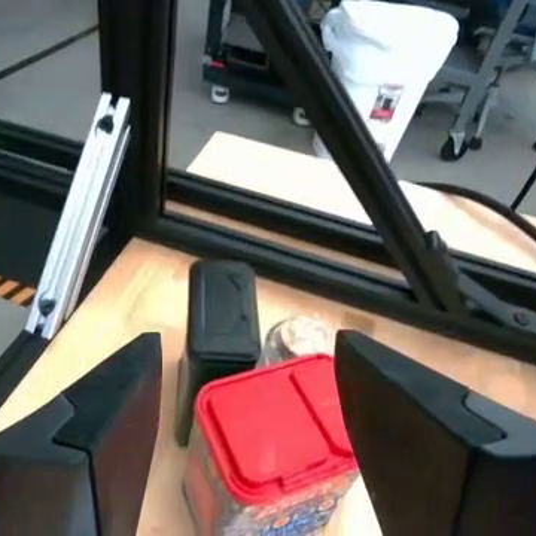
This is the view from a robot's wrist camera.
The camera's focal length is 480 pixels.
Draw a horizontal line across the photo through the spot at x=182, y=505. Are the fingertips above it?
Yes.

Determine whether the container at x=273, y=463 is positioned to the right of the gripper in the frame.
yes

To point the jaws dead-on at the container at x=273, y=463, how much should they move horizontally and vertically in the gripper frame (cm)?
Move the gripper 1 cm to the right and 6 cm down.

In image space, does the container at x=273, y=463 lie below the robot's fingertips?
Yes.

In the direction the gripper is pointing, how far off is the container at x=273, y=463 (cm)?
3 cm from the fingertips.

